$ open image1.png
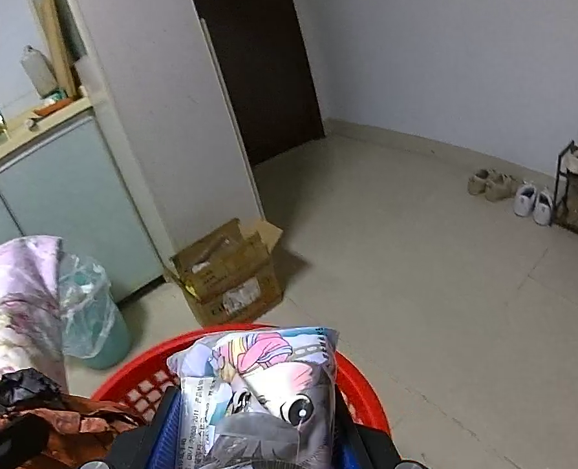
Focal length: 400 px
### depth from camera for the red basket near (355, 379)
Depth: 21.4 cm.

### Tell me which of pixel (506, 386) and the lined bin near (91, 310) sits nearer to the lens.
Pixel (506, 386) is closer.

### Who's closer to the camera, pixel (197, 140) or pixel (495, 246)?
Pixel (197, 140) is nearer the lens.

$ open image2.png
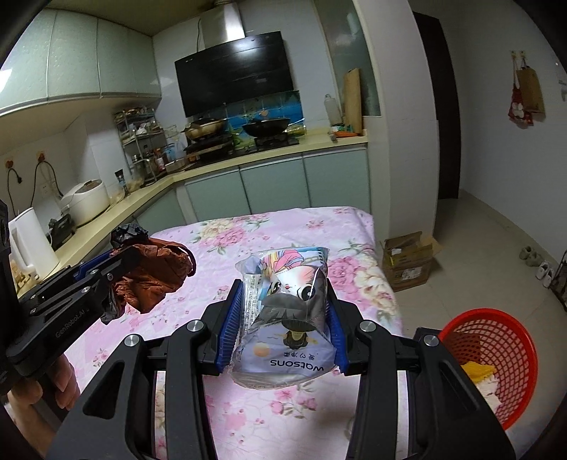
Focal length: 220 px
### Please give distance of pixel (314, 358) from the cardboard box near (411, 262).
112.2 cm

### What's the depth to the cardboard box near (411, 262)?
Maybe 97.9 cm.

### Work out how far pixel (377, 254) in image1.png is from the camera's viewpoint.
Roughly 137.4 cm from the viewpoint.

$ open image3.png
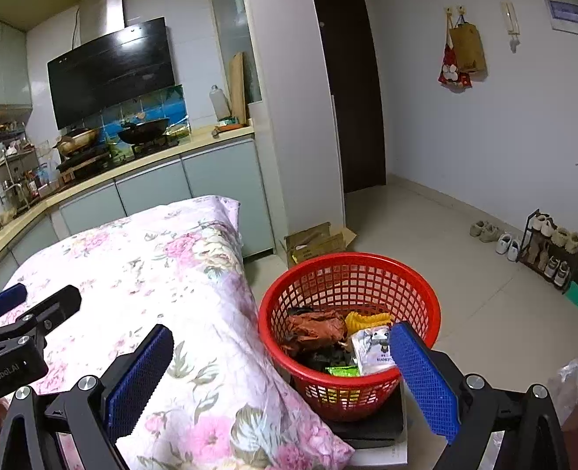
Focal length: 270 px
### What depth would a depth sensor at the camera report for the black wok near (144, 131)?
I'd say 121.9 cm.

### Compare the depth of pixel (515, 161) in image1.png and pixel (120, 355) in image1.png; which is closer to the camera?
I'd say pixel (120, 355) in image1.png.

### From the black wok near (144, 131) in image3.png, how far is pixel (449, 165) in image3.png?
Just about 207.7 cm.

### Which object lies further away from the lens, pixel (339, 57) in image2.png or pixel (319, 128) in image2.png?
Pixel (319, 128) in image2.png is further.

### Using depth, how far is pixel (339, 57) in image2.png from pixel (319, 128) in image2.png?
I'd say 60.7 cm.

